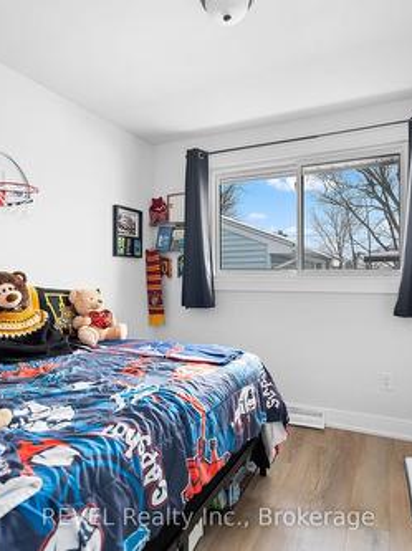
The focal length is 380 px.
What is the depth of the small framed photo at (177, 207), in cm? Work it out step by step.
Edges: (175, 192), (175, 222)
Real size ≈ 28.6 cm
Size in the image = 222 - 192 = 30 px
Distance from the camera = focal length × real size / size in the image = 380 × 28.6 / 30 = 362.3 cm
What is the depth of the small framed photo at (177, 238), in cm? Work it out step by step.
Edges: (179, 224), (177, 252)
Real size ≈ 27.2 cm
Size in the image = √((179 - 177)² + (252 - 224)²) = 28 px
Distance from the camera = focal length × real size / size in the image = 380 × 27.2 / 28 = 369.1 cm
